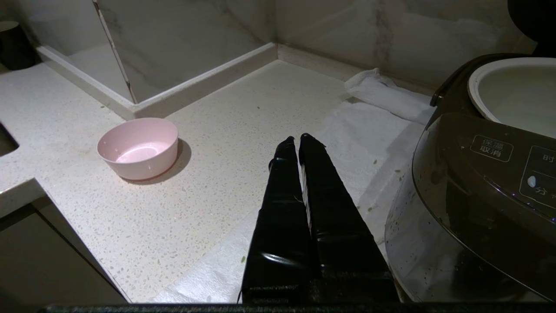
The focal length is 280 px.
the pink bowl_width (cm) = 12
